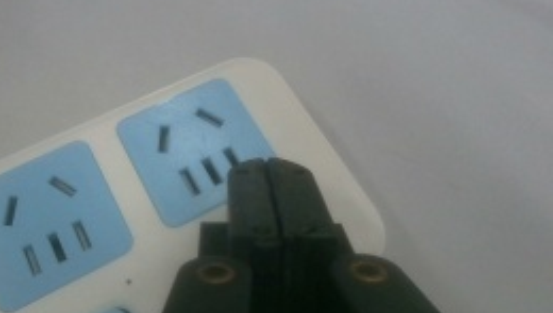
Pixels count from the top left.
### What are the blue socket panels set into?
The blue socket panels are set into a white power strip.

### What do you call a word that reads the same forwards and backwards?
A word that reads the same in both directions is called a palindrome.

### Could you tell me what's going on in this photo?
A dark gripper with its fingers close together is over a white power strip with blue socket panels, which lies on a plain pale surface.

### Estimate the distance that separates the spot at 366,211 and the top blue socket at 194,150.
4.7cm

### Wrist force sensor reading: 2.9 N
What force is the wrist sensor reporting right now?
2.9 N

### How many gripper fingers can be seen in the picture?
There are two gripper fingers in view.

